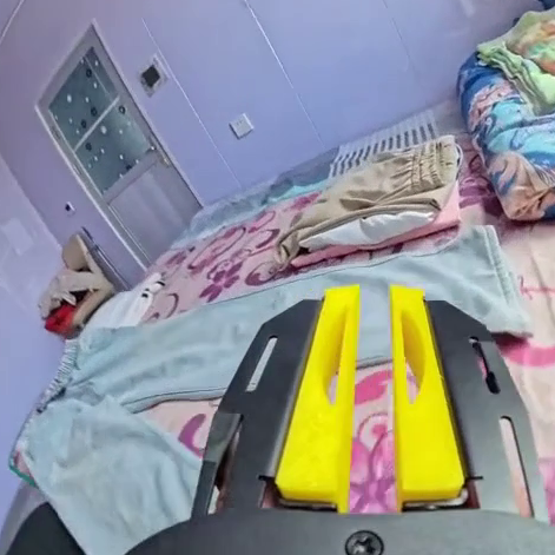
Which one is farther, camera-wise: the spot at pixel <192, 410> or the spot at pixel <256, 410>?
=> the spot at pixel <192, 410>
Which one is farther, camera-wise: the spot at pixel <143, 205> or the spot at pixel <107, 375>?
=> the spot at pixel <143, 205>
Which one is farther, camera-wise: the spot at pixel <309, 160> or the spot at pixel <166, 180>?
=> the spot at pixel <166, 180>
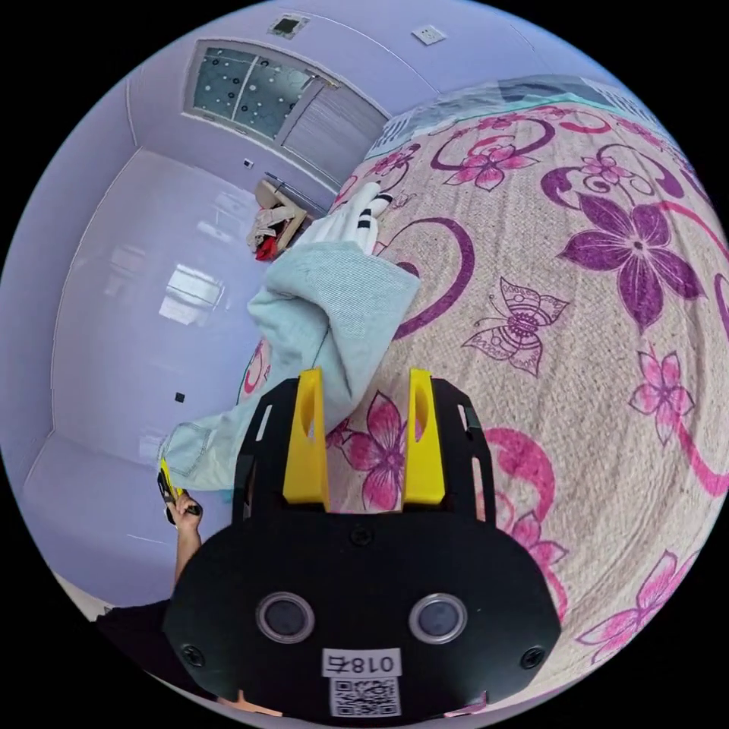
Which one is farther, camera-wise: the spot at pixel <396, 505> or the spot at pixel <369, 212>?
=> the spot at pixel <369, 212>
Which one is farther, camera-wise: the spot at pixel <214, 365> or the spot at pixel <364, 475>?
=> the spot at pixel <214, 365>
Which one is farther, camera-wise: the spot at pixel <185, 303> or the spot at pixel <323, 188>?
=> the spot at pixel <185, 303>
